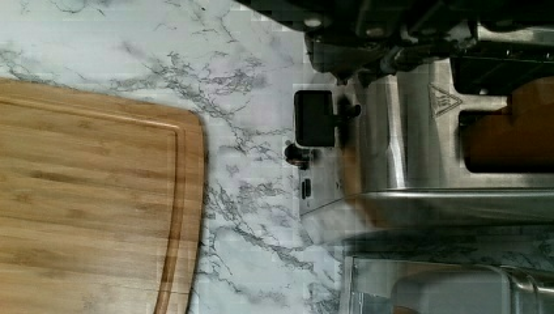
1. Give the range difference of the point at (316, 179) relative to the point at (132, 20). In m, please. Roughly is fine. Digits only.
-0.10
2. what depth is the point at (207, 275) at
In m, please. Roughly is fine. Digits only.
0.38
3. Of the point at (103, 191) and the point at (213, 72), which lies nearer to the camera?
point at (103, 191)
